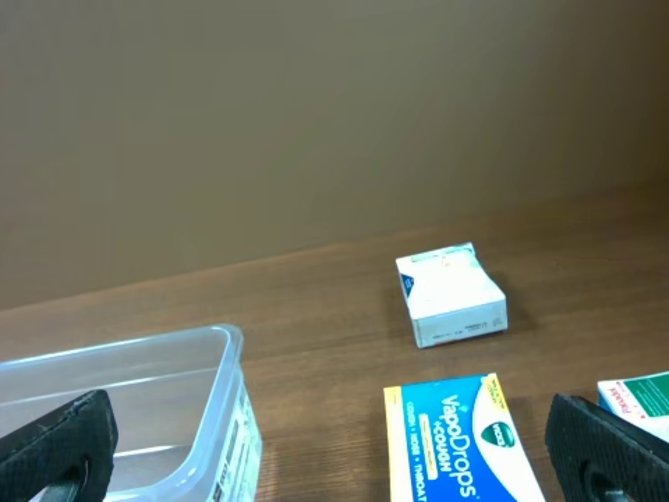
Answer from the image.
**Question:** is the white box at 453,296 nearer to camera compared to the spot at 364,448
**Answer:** no

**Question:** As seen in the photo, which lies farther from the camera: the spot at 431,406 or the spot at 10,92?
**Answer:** The spot at 10,92 is further away.

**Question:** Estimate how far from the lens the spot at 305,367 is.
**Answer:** Its depth is about 41 centimetres.

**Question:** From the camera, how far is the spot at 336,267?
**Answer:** The depth is 58 centimetres.

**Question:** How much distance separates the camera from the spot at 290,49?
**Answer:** Roughly 53 centimetres.

